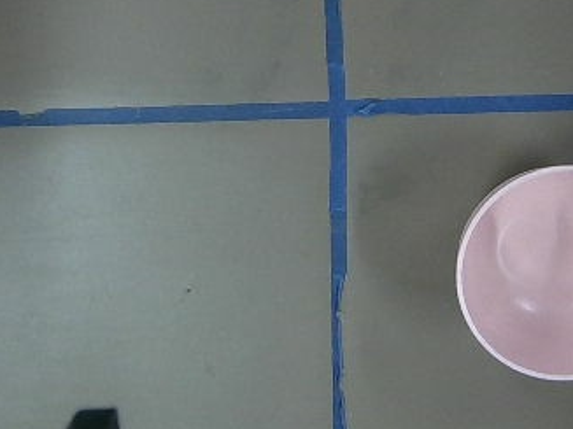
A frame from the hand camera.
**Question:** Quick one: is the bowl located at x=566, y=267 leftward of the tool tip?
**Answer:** nope

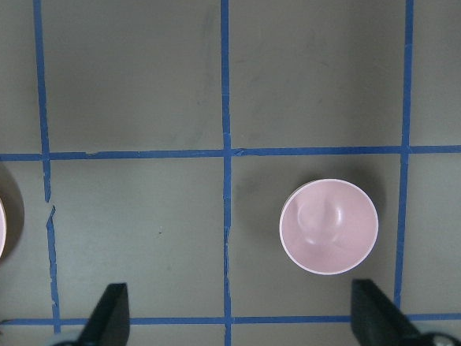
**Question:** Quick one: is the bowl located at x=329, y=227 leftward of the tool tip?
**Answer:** nope

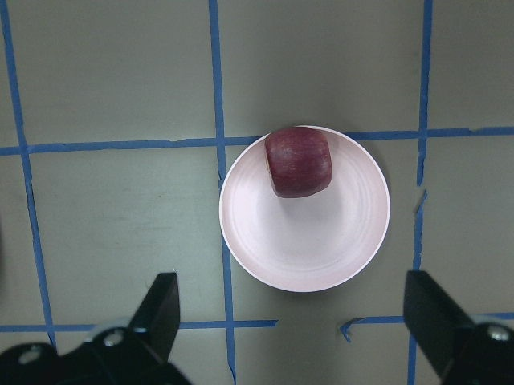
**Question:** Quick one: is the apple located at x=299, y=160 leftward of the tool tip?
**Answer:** nope

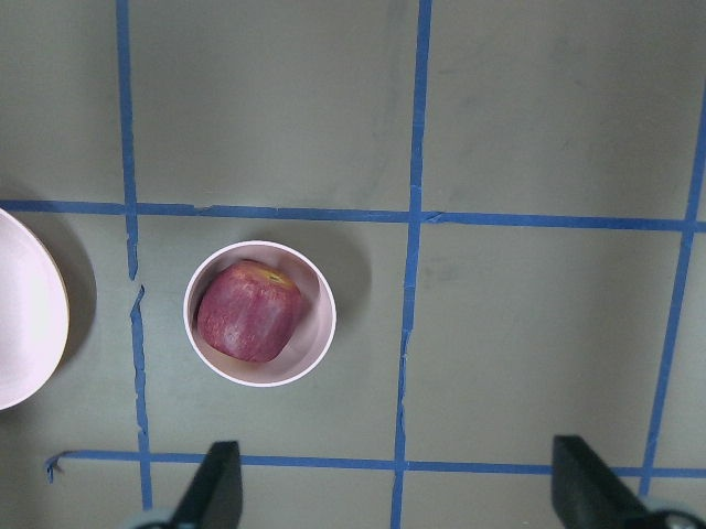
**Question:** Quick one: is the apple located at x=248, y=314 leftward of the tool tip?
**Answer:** yep

